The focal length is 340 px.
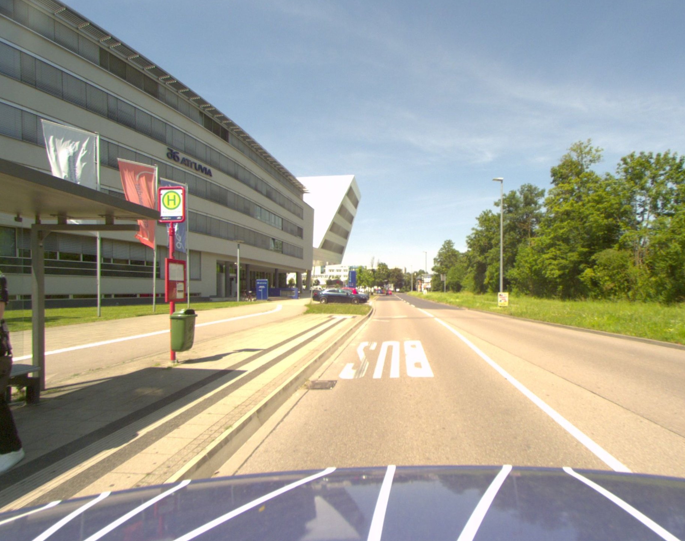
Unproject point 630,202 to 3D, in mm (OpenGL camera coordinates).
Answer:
(23526, 5609, -25128)

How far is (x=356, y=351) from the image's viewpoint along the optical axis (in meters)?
9.01

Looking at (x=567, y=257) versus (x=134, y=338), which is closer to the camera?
(x=134, y=338)

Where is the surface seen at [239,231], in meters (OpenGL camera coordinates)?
(-10.48, 3.98, -38.84)

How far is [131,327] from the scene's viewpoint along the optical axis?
1263 centimetres

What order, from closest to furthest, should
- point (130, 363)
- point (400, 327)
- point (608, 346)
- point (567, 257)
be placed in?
point (130, 363) < point (608, 346) < point (400, 327) < point (567, 257)

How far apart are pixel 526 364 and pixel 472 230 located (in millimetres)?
61168

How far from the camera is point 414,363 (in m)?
7.47

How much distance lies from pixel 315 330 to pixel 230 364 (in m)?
5.44

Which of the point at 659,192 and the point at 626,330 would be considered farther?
the point at 659,192

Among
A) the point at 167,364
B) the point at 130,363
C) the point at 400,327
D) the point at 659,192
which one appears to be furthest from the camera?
the point at 659,192

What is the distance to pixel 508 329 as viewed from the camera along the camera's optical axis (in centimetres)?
1307

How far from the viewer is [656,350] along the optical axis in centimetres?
806

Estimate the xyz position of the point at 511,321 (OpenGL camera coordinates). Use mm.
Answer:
(8793, -2608, -16489)

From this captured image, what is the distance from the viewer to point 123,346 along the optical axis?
9062 millimetres

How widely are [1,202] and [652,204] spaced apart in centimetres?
3819

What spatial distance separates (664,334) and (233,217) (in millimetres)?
36096

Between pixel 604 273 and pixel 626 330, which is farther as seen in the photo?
pixel 604 273

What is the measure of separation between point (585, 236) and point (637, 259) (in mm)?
4775

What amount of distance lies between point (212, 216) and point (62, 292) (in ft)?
44.2

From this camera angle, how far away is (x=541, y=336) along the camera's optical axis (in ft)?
36.2

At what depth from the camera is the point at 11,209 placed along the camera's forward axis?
12.5 feet

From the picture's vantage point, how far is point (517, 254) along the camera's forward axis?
49.4 m
